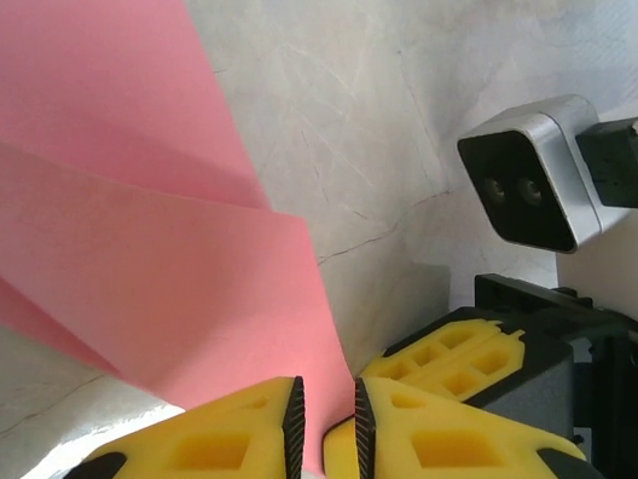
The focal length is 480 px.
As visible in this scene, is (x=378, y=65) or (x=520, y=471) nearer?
(x=520, y=471)

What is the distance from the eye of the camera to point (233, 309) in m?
0.118

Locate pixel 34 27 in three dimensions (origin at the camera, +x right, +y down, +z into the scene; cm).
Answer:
(-5.0, -3.7, 8.2)

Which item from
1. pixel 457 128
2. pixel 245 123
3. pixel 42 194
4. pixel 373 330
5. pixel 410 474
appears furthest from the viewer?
pixel 457 128

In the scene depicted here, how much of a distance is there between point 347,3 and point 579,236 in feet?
0.309

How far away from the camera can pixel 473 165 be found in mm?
156

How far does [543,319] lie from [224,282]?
0.307 feet

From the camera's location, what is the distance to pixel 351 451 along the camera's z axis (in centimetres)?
13.2

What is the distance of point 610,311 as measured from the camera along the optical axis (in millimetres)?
152

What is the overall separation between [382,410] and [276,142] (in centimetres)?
7.4

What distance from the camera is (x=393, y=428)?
0.228ft

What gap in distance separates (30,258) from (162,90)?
42 millimetres

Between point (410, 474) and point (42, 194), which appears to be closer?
point (410, 474)

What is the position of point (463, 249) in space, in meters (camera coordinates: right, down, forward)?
(0.061, 0.004, 0.198)

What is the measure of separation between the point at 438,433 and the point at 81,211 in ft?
0.246

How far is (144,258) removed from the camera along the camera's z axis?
10.1 cm

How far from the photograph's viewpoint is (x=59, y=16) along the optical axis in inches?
3.33

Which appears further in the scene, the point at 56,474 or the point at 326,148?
the point at 326,148

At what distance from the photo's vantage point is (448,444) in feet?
0.236

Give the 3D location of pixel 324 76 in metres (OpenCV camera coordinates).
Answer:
(0.002, -0.046, 0.132)

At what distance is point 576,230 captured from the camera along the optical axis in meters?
0.131

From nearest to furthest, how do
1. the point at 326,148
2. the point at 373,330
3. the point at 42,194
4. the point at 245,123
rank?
the point at 42,194
the point at 245,123
the point at 326,148
the point at 373,330

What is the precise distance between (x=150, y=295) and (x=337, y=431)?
7.3 centimetres
